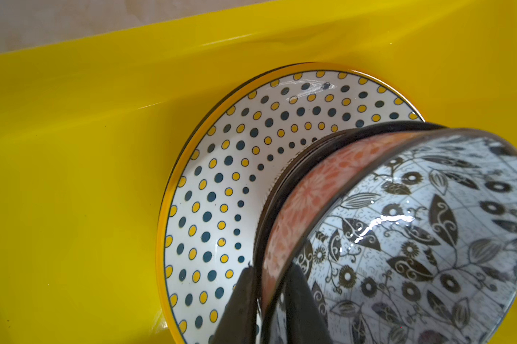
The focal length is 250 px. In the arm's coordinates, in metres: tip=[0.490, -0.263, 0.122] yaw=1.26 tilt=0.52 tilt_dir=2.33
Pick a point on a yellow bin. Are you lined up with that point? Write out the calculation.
Yellow bin: pixel (52, 132)
Where the gripper would land: (267, 285)
Offset right in the picture ≈ -0.114 m
Offset up in the picture ≈ 0.057 m
Picture right, in the arm's axes = (cos(yaw), sin(yaw)) = (cos(1.26), sin(1.26)) = (0.306, 0.952)
Picture up, in the arm's axes = (-sin(yaw), cos(yaw)) = (-0.952, 0.306)
Move = offset right · picture right + offset up · picture up = -0.114 · (0.306, 0.952) + 0.057 · (-0.952, 0.306) = (-0.089, -0.091) m
Target = tip + move = (0.490, -0.263) + (-0.089, -0.091) = (0.401, -0.354) m
Distance to move = √((-0.089)² + (-0.091)²) = 0.127 m
Lined up (within 0.02 m)? 0.127 ≥ 0.02, so no
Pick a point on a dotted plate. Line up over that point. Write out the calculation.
Dotted plate: pixel (303, 102)
Where the gripper would land: (267, 285)
Offset right in the picture ≈ 0.044 m
Offset up in the picture ≈ 0.076 m
Picture right, in the arm's axes = (cos(yaw), sin(yaw)) = (cos(1.26), sin(1.26)) = (0.306, 0.952)
Picture up, in the arm's axes = (-sin(yaw), cos(yaw)) = (-0.952, 0.306)
Move = offset right · picture right + offset up · picture up = 0.044 · (0.306, 0.952) + 0.076 · (-0.952, 0.306) = (-0.059, 0.065) m
Target = tip + move = (0.490, -0.263) + (-0.059, 0.065) = (0.431, -0.198) m
Distance to move = √((-0.059)² + 0.065²) = 0.088 m
Lined up already (within 0.02 m)? 0.088 ≥ 0.02, so no
